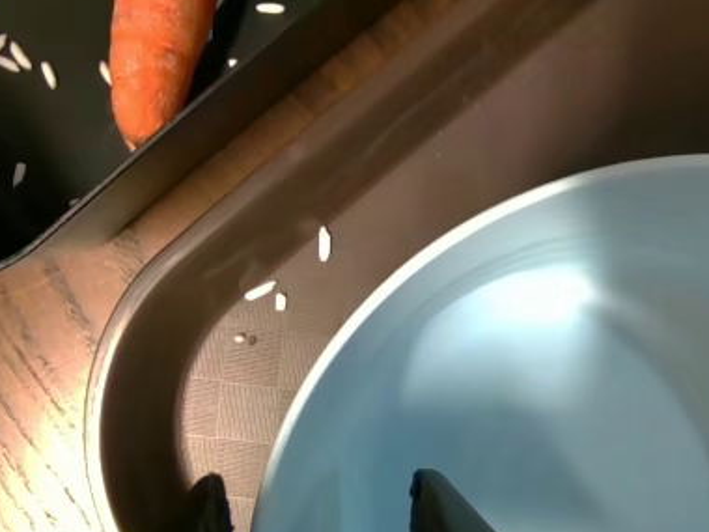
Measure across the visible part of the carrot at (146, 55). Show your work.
Actual span ≈ 1.7 cm
Opposite edges: (110, 50), (197, 62)
Span in pixels = √((197 - 110)² + (62 - 50)²) = 88 px
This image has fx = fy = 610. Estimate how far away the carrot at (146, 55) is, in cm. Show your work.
Depth = focal length × actual span / span in pixels = 610 × 1.7 / 88 = 11.8 cm
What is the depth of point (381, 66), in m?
0.126
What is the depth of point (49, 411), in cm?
14.0
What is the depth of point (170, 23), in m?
0.116
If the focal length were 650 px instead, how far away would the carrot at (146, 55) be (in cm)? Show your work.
Depth = focal length × actual span / span in pixels = 650 × 1.7 / 88 = 12.6 cm
